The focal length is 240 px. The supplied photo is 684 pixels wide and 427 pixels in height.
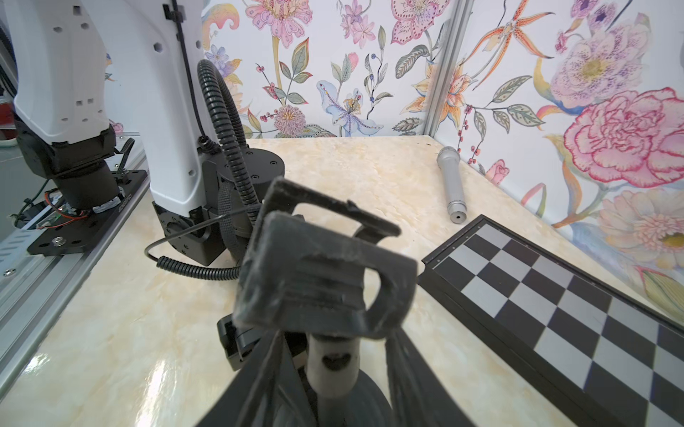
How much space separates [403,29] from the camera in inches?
24.30

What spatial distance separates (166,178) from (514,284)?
0.38 meters

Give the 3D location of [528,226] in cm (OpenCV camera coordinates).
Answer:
(34.3, 3.5, 42.1)

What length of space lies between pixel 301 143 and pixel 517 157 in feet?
1.63

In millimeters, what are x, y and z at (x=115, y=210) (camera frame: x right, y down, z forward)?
(-342, 9, 374)

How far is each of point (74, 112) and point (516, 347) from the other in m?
0.54

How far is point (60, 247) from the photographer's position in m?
0.32

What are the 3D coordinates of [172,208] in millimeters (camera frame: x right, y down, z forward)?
(-148, 3, 220)

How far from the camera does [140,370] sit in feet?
0.73

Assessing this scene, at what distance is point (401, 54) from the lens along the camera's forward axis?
64.9cm

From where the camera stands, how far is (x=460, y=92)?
2.126ft

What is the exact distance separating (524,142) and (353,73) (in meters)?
0.43

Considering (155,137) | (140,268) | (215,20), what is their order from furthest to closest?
1. (215,20)
2. (140,268)
3. (155,137)

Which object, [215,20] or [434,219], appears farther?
[215,20]

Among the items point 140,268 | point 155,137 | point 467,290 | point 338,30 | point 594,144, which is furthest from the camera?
point 338,30

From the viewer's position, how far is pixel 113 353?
23.3 centimetres

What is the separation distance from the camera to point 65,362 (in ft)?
0.74

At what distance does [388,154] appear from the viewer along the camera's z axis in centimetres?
61.4

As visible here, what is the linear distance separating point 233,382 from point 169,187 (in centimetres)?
19.8

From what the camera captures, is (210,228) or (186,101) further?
(210,228)

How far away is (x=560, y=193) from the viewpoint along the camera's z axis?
0.44 metres

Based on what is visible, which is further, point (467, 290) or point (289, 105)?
point (289, 105)

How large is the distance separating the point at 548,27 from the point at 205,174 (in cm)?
61.6
